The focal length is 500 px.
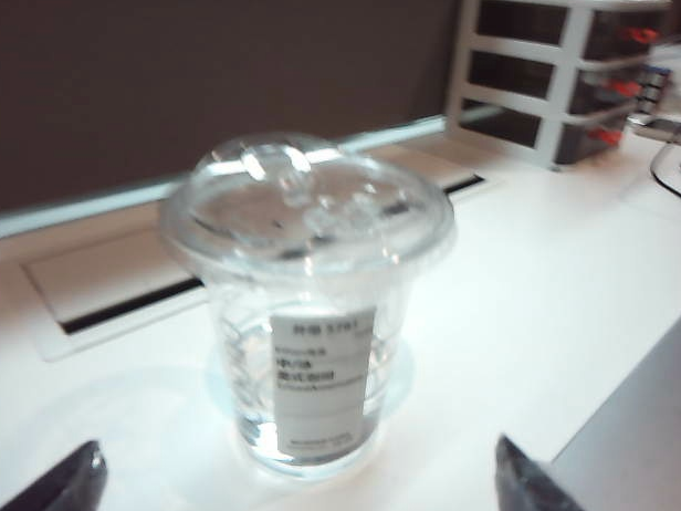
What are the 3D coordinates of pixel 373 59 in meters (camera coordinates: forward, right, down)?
(0.486, 0.032, -0.190)

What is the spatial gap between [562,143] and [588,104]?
0.042 meters

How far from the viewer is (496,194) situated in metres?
0.448

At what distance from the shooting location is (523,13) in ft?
1.583

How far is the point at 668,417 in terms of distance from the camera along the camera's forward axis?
0.196 m

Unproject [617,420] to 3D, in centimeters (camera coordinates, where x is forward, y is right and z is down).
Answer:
(19.4, 10.7, 6.4)

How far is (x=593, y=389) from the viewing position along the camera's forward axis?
238 millimetres

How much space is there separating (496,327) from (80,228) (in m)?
0.292

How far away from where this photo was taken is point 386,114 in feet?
1.740

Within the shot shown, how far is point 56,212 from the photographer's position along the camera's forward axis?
0.383 m

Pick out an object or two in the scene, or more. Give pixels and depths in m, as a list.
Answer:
- coffee cup [307,300]: 0.139 m

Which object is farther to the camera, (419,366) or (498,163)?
(498,163)

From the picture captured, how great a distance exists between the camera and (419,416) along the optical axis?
22.0 cm

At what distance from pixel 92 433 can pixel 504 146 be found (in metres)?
0.470

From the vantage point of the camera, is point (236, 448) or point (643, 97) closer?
point (236, 448)

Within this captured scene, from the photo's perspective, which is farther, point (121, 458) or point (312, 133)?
point (312, 133)

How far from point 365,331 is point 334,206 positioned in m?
0.040

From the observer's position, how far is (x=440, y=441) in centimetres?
20.9
